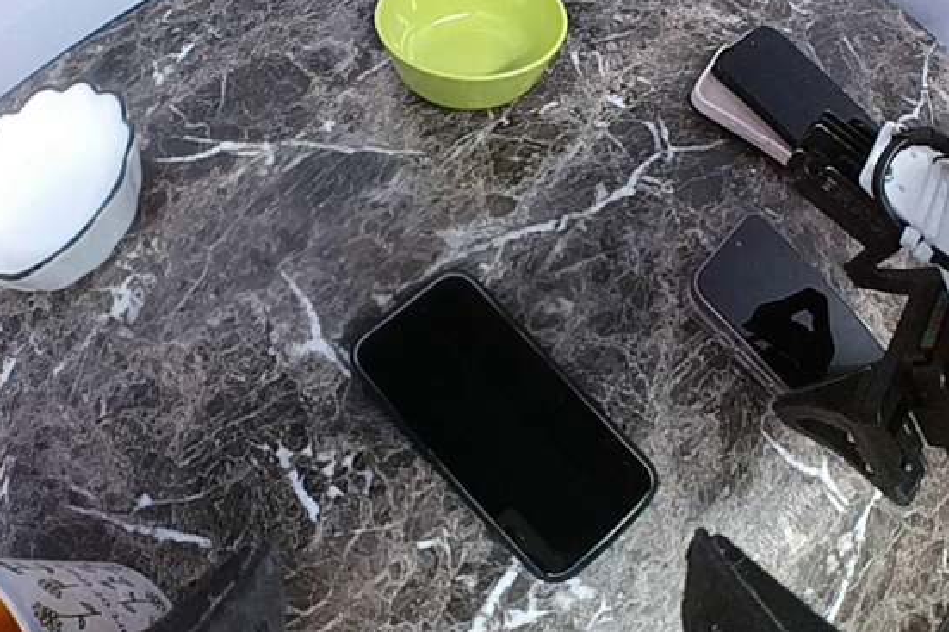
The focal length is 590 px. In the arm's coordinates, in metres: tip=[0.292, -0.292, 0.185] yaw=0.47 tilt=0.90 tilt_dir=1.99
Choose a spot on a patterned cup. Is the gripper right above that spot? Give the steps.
Patterned cup: at (21, 622)
Spot straight below the gripper: (460, 561)
Offset right in the picture ≈ -0.136 m
Offset up in the picture ≈ -0.034 m
Picture right, in the arm's axes = (cos(yaw), sin(yaw)) = (cos(0.47), sin(0.47)) = (0.892, 0.453)
Picture up, in the arm's axes = (-sin(yaw), cos(yaw)) = (-0.453, 0.892)
Move = offset right · picture right + offset up · picture up = -0.136 · (0.892, 0.453) + (-0.034) · (-0.453, 0.892) = (-0.106, -0.092) m
Goal = tip + move = (0.292, -0.292) + (-0.106, -0.092) = (0.186, -0.384) m
Length of the move = √((-0.106)² + (-0.092)²) = 0.140 m
Lined up (within 0.02 m)? 0.140 ≥ 0.02, so no
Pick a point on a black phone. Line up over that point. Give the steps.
Black phone: at (503, 424)
Spot straight below the gripper: (460, 561)
Offset right in the picture ≈ 0.020 m
Offset up in the picture ≈ 0.064 m
Picture right, in the arm's axes = (cos(yaw), sin(yaw)) = (cos(0.47), sin(0.47)) = (0.892, 0.453)
Picture up, in the arm's axes = (-sin(yaw), cos(yaw)) = (-0.453, 0.892)
Move = offset right · picture right + offset up · picture up = 0.020 · (0.892, 0.453) + 0.064 · (-0.453, 0.892) = (-0.011, 0.066) m
Goal = tip + move = (0.292, -0.292) + (-0.011, 0.066) = (0.281, -0.226) m
Length of the move = √((-0.011)² + 0.066²) = 0.067 m
Lined up to begin with (within 0.02 m)? 0.067 ≥ 0.02, so no
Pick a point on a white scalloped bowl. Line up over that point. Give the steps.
White scalloped bowl: at (40, 185)
Spot straight below the gripper: (460, 561)
Offset right in the picture ≈ -0.275 m
Offset up in the picture ≈ 0.197 m
Picture right, in the arm's axes = (cos(yaw), sin(yaw)) = (cos(0.47), sin(0.47)) = (0.892, 0.453)
Picture up, in the arm's axes = (-sin(yaw), cos(yaw)) = (-0.453, 0.892)
Move = offset right · picture right + offset up · picture up = -0.275 · (0.892, 0.453) + 0.197 · (-0.453, 0.892) = (-0.335, 0.051) m
Goal = tip + move = (0.292, -0.292) + (-0.335, 0.051) = (-0.043, -0.241) m
Length of the move = √((-0.335)² + 0.051²) = 0.339 m
Lined up to begin with (within 0.02 m)? 0.339 ≥ 0.02, so no
